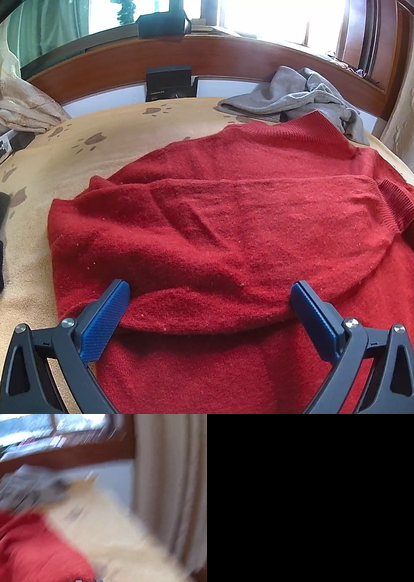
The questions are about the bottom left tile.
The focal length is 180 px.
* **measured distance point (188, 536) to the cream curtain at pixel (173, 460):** 0.46 meters
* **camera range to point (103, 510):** 0.48 meters
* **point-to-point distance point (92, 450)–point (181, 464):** 0.36 meters
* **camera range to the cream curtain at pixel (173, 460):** 0.66 meters
